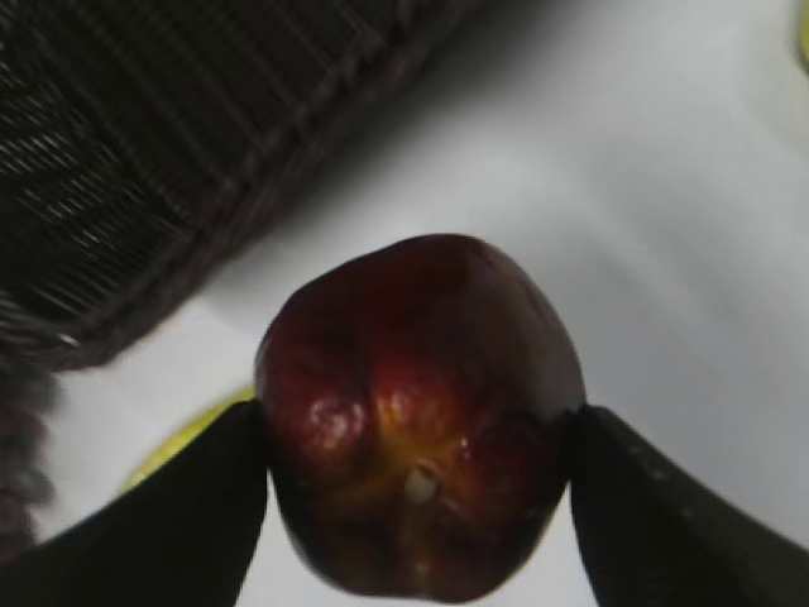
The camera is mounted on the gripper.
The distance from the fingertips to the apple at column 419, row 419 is 1.0 inches.
